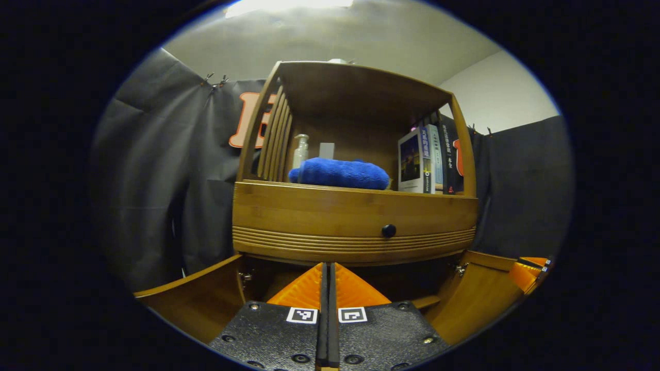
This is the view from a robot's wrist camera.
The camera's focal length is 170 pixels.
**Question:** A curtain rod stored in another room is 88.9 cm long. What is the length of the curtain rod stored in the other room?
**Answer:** It is 88.9 cm

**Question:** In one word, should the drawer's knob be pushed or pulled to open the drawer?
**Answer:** Pulled

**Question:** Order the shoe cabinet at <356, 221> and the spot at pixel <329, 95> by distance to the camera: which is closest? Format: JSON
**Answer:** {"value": "shoe cabinet at <356, 221>"}

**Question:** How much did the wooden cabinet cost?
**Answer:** The photo can't tell me what the cabinet cost.

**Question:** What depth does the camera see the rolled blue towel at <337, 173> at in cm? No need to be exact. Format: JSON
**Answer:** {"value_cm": 29}

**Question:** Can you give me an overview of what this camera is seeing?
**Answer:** A wooden cabinet stands in front of dark hanging curtains, with some items on its open shelf and its lower doors swung open. The shelf holds a fluffy blue item, a few upright books and a small bottle-like object. A gripper with orange fingers and black-and-white square tags reaches in from the bottom of the view.

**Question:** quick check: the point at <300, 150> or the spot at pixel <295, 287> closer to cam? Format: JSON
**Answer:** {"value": "spot at pixel <295, 287>"}

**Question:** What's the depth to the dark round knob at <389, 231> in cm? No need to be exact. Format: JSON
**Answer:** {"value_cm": 25}

